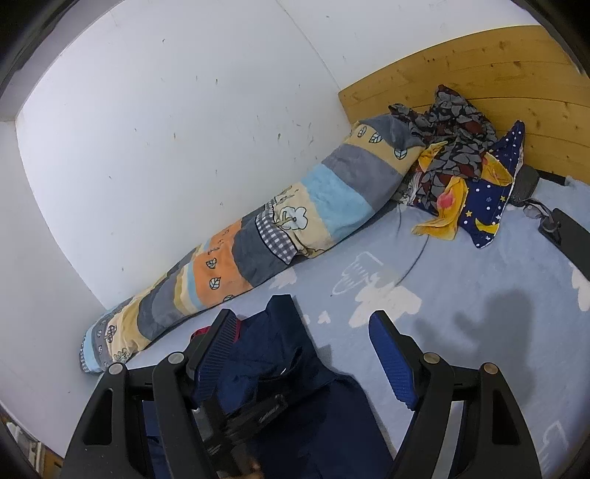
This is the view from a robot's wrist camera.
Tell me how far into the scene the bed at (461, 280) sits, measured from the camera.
about 31.2 cm
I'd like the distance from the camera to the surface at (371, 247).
about 52.4 cm
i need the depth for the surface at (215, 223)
about 111.7 cm
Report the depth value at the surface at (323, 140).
about 110.3 cm
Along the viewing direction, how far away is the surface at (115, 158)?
about 82.1 cm
